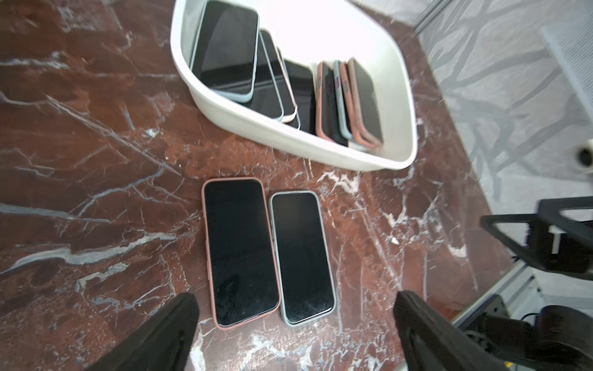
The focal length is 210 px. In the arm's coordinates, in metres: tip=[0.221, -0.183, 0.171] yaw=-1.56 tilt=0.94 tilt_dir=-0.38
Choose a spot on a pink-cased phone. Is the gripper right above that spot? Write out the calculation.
Pink-cased phone: pixel (241, 178)
Where the gripper would land: (230, 284)
Gap right in the picture ≈ 0.002 m
Gap up in the picture ≈ 0.115 m
Picture right, in the arm's axes = (cos(yaw), sin(yaw)) = (cos(-1.56), sin(-1.56)) = (0.011, -1.000)
Picture up, in the arm's axes = (-sin(yaw), cos(yaw)) = (1.000, 0.011)
Move = gap right × picture right + gap up × picture up = 0.002 × (0.011, -1.000) + 0.115 × (1.000, 0.011) = (0.115, -0.001) m
Target = tip + move = (0.221, -0.183) + (0.115, -0.001) = (0.336, -0.184) m
Distance to move = √(0.115² + (-0.001)²) = 0.115 m
Lined up (within 0.02 m)? 0.115 ≥ 0.02, so no
